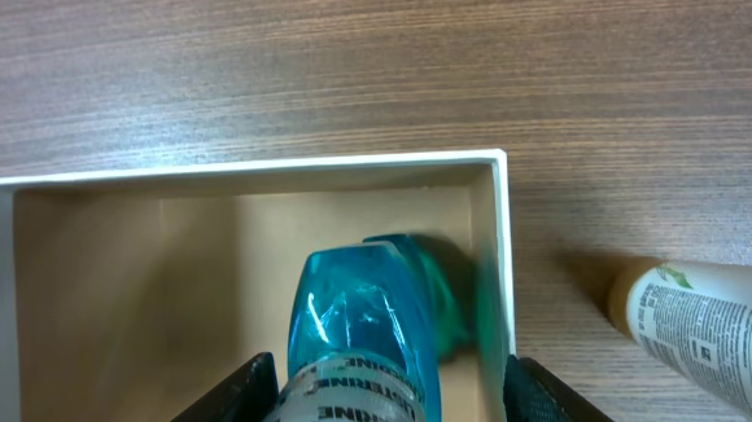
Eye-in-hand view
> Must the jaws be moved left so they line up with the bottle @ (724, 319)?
Nope
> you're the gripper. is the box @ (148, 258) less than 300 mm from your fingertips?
Yep
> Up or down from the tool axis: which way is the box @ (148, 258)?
Down
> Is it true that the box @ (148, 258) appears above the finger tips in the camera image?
Yep
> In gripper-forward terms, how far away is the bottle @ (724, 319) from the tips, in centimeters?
4.2 cm
